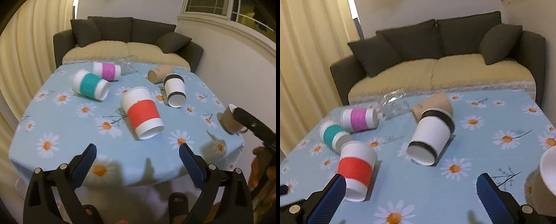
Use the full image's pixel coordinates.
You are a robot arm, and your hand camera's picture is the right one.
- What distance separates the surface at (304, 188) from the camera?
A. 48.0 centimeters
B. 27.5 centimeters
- B
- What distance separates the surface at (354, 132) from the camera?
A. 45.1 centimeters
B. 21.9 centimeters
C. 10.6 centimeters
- A
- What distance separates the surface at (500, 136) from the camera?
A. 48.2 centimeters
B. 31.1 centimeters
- B
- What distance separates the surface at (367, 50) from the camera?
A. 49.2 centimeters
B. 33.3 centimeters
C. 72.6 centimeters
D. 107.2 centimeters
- D
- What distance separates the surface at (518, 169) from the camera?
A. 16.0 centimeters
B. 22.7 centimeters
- B
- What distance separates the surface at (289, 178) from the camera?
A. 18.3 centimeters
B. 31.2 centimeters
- B
